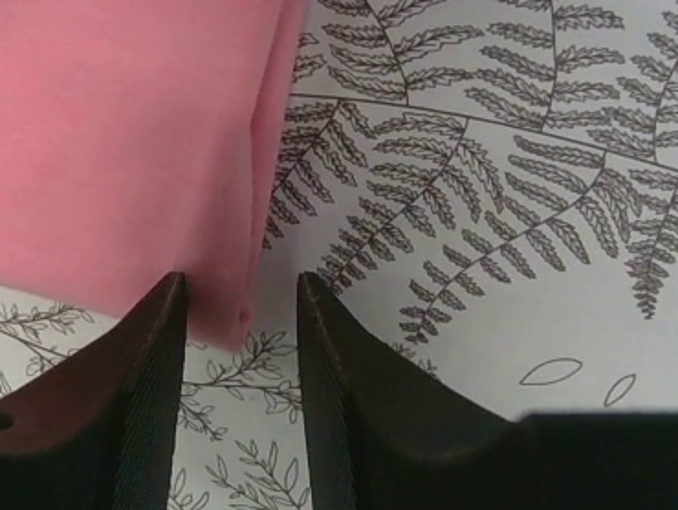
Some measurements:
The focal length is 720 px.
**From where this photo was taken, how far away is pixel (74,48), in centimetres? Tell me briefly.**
Relative to the camera, pixel (74,48) sits at a depth of 13.1 cm.

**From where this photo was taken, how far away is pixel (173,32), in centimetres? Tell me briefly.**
Relative to the camera, pixel (173,32) sits at a depth of 12.9 cm.

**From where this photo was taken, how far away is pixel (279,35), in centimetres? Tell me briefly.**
Relative to the camera, pixel (279,35) sits at a depth of 13.1 cm.

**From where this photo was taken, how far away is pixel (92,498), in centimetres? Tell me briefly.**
Relative to the camera, pixel (92,498) sits at a depth of 6.0 cm.

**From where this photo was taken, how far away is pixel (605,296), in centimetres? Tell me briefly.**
Relative to the camera, pixel (605,296) sits at a depth of 14.7 cm.

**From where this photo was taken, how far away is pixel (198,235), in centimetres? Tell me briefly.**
Relative to the camera, pixel (198,235) sits at a depth of 14.7 cm.

